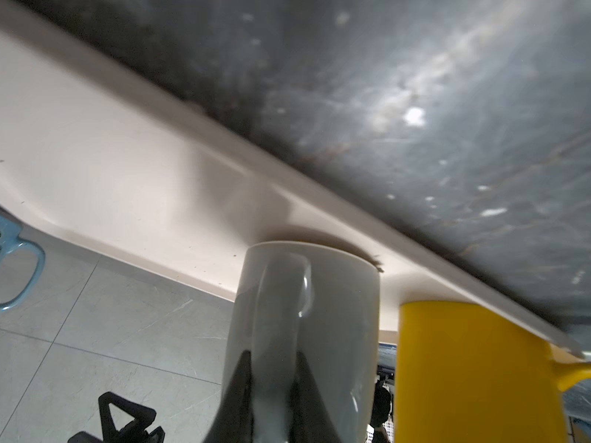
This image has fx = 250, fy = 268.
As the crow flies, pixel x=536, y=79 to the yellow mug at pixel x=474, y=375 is 144 millimetres.
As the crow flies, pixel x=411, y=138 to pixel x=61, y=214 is 284 millimetres.
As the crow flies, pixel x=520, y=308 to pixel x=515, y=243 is 53 millimetres.
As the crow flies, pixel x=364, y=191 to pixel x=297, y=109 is 39 millimetres.
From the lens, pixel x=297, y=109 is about 68 millimetres away.
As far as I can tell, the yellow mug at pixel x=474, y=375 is 142 millimetres from the camera.
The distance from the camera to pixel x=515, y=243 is 100 millimetres.
